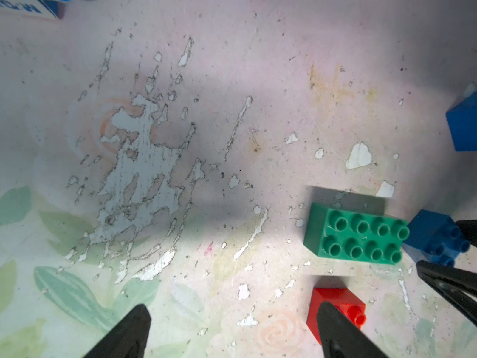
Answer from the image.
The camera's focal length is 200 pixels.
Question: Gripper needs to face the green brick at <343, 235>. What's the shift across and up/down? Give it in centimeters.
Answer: 7.3 cm to the right and 0.4 cm up

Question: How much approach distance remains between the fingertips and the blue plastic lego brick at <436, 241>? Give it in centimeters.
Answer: 5.2 cm

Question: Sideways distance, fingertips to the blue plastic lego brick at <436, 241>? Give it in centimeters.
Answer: 14.8 cm to the right

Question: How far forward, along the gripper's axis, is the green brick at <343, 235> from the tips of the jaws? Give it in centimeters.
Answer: 4.3 cm

